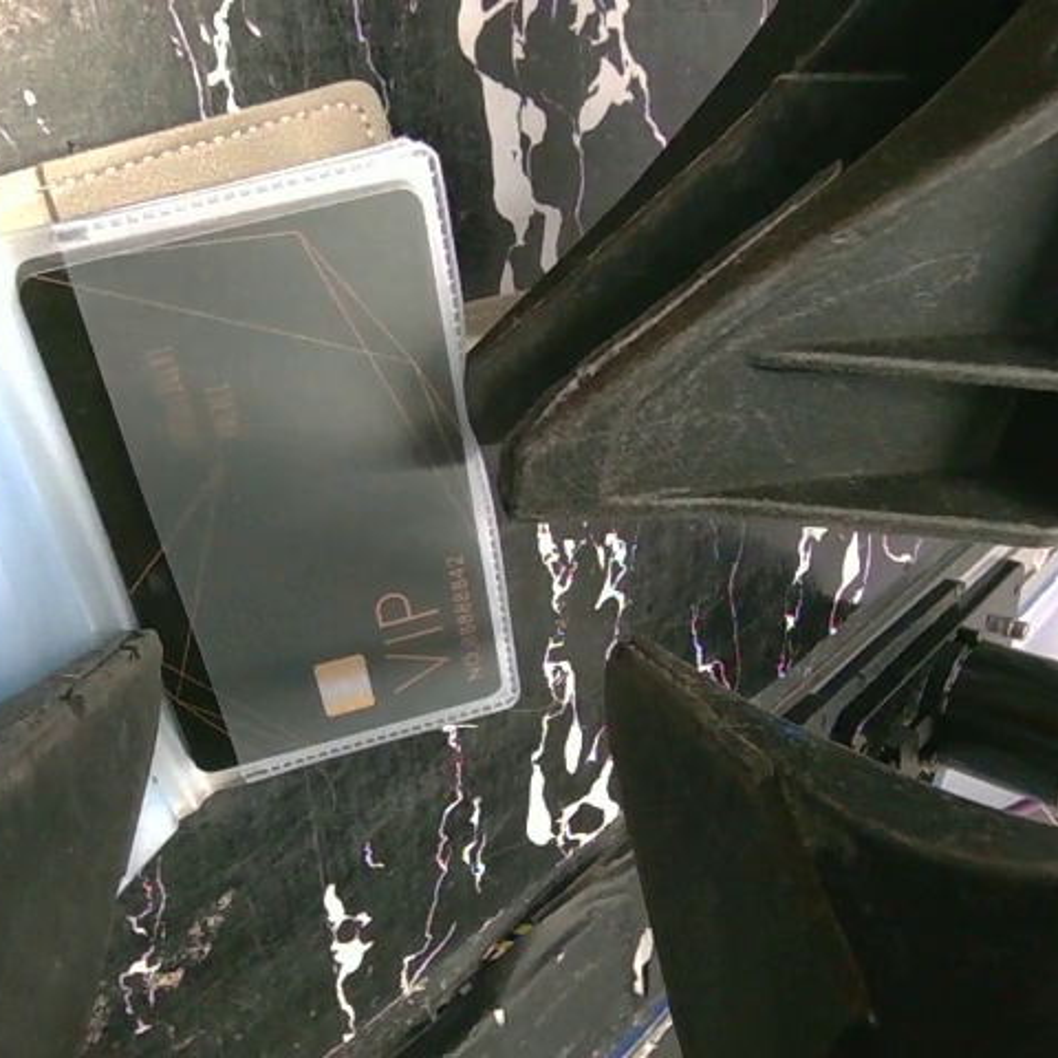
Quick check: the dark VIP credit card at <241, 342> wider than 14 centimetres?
No.
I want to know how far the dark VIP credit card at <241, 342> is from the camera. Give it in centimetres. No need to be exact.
13
